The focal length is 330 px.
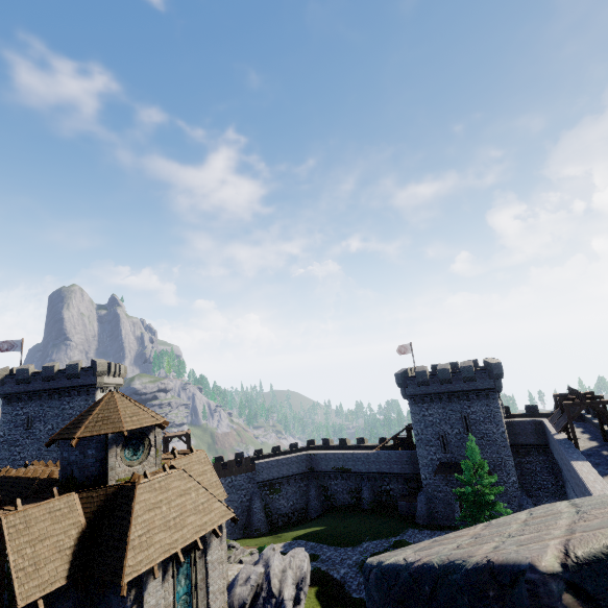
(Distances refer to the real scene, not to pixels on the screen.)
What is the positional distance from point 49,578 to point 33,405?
32951 millimetres

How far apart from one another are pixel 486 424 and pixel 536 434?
214 inches

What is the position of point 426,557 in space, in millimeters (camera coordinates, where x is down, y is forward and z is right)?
(996, 1286, 481)

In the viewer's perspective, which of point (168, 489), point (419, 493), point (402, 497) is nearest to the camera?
point (168, 489)

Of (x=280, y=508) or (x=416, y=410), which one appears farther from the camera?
(x=280, y=508)

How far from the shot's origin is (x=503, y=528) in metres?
1.52

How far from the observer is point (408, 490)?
42.7 meters

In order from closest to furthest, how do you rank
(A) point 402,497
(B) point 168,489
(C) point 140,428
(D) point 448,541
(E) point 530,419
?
1. (D) point 448,541
2. (B) point 168,489
3. (C) point 140,428
4. (E) point 530,419
5. (A) point 402,497

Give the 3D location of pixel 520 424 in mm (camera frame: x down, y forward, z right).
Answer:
(13657, 36579, 24374)

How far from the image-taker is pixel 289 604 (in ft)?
64.9

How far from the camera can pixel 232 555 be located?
28.9 metres

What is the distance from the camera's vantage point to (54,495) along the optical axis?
1743cm

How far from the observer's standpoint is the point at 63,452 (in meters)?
19.5

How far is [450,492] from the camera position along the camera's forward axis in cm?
3712

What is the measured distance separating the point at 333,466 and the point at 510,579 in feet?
171

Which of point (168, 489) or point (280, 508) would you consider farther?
point (280, 508)

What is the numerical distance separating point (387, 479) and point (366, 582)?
49069 mm

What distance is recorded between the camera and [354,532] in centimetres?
3718

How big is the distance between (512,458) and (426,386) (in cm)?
1112

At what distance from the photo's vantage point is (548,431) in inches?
1257

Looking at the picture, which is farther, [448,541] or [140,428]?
[140,428]

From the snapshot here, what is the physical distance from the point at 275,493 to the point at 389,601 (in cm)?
5335

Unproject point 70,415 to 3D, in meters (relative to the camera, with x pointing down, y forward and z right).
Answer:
(13.65, 41.17, -28.20)
